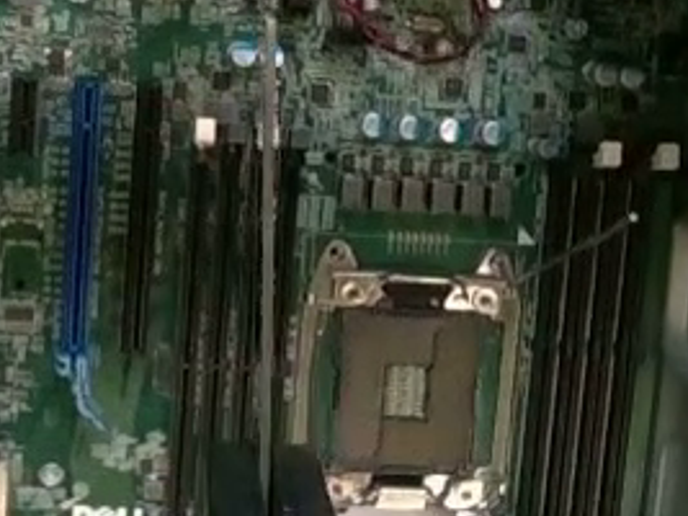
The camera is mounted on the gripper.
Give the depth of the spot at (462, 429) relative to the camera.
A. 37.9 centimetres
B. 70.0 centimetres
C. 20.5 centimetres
A. 37.9 centimetres
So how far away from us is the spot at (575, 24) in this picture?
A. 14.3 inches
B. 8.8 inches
A. 14.3 inches
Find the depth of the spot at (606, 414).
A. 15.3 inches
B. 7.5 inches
A. 15.3 inches
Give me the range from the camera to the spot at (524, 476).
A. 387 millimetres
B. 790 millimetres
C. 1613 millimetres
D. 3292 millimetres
A. 387 millimetres
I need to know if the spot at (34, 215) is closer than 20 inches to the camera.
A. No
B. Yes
B. Yes
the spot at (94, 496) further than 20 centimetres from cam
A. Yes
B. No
A. Yes
